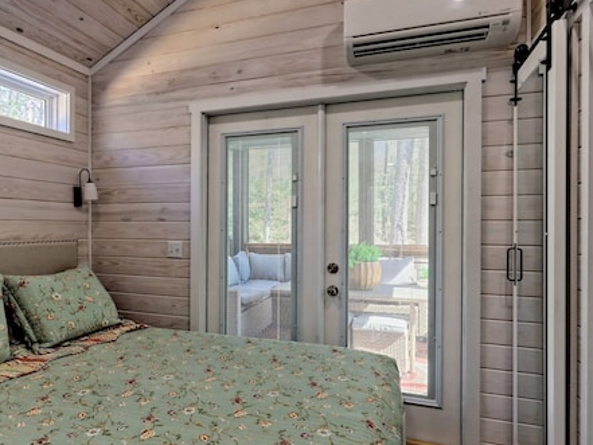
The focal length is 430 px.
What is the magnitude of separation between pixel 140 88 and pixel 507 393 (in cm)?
278

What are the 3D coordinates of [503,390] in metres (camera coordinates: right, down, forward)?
(1.02, 0.84, 2.29)

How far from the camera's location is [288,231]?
8.68ft

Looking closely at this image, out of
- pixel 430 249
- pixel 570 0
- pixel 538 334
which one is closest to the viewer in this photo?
pixel 570 0

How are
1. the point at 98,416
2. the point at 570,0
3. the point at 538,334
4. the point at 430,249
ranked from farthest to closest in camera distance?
1. the point at 430,249
2. the point at 538,334
3. the point at 570,0
4. the point at 98,416

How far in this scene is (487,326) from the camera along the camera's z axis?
2307 millimetres

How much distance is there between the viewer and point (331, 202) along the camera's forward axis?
2572 millimetres

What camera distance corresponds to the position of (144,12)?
270cm

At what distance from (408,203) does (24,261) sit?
220 cm

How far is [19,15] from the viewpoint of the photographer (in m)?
2.23

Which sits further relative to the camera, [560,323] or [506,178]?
[506,178]

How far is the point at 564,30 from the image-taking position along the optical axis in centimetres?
165

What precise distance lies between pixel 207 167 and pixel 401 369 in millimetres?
1674

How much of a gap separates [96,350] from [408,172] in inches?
73.5

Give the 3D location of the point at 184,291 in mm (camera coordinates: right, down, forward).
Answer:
(-725, 443, 2722)

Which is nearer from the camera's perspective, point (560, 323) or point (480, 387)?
point (560, 323)

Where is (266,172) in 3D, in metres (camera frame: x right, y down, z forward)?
(-0.19, -0.31, 2.69)

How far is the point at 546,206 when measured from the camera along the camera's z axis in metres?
1.82

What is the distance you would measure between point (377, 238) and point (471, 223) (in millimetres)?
482

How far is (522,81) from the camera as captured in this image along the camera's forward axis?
2.17 m

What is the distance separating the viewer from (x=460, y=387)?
2393mm

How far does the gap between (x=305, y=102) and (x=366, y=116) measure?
353mm
